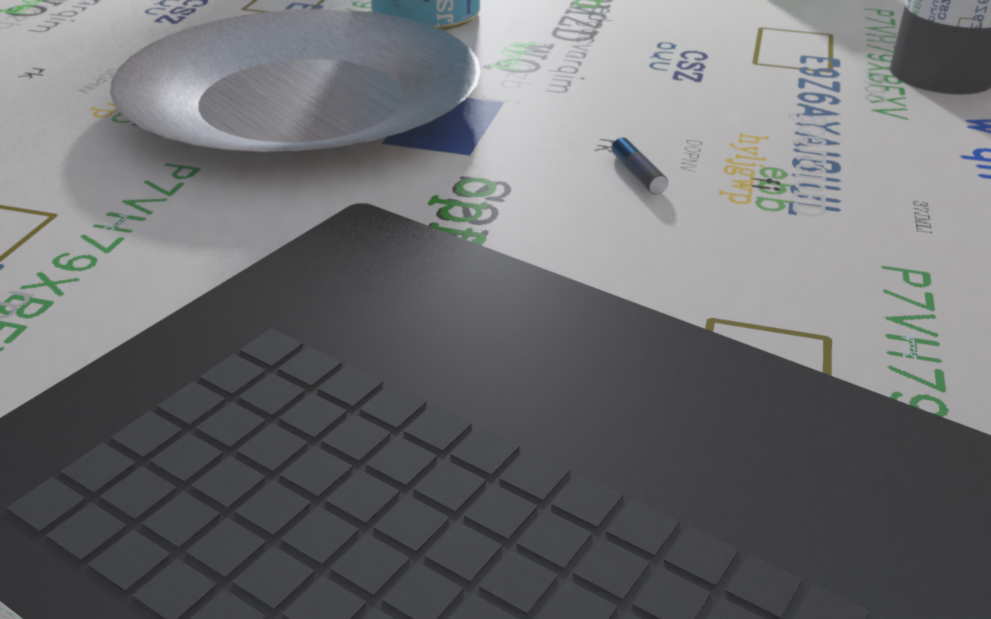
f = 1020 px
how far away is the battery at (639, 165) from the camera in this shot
about 19.7 inches
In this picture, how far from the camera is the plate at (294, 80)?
about 23.4 inches
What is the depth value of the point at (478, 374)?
about 14.3 inches
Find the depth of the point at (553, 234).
about 18.2 inches
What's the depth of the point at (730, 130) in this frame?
about 21.8 inches
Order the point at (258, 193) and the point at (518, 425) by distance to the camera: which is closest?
the point at (518, 425)
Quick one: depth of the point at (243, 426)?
about 13.3 inches
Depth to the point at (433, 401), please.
about 13.8 inches
